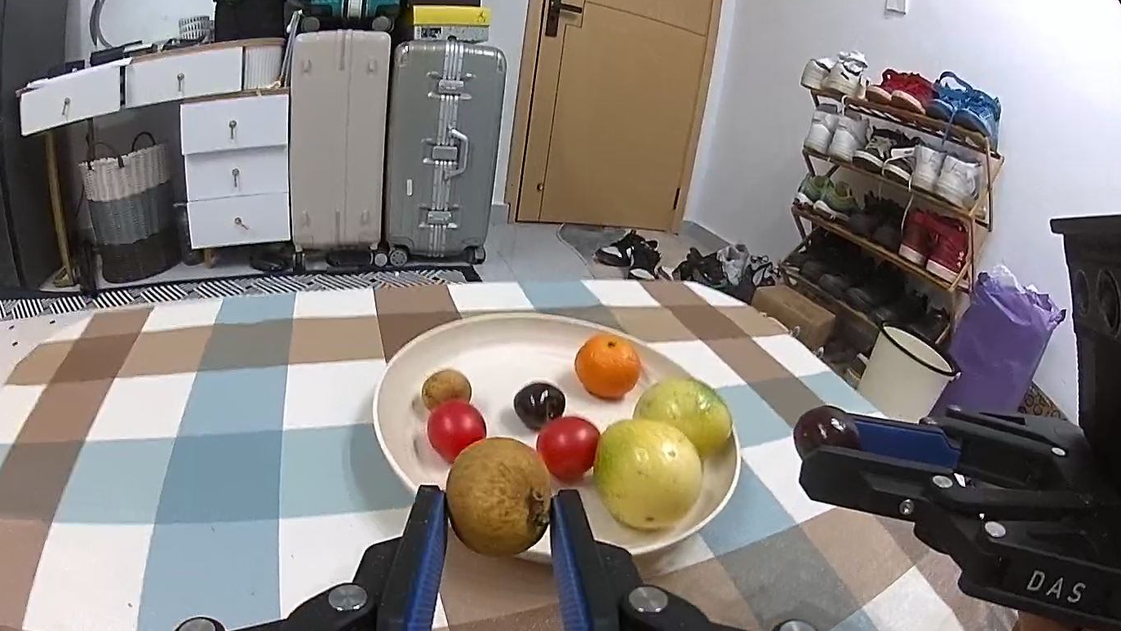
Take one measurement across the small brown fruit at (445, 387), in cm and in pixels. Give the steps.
True span ≈ 3.2 cm
Edges: (421, 392), (469, 383)
Apparent span = √((469 − 421)² + (392 − 383)²) = 49 px
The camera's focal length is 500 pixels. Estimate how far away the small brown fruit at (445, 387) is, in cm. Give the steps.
Distance = focal length × true span / apparent span = 500 × 3.2 / 49 = 32.7 cm
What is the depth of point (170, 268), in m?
1.74
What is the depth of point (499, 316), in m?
0.40
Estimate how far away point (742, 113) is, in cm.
223.1
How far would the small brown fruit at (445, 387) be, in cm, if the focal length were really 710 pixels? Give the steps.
Distance = focal length × true span / apparent span = 710 × 3.2 / 49 = 46.4 cm
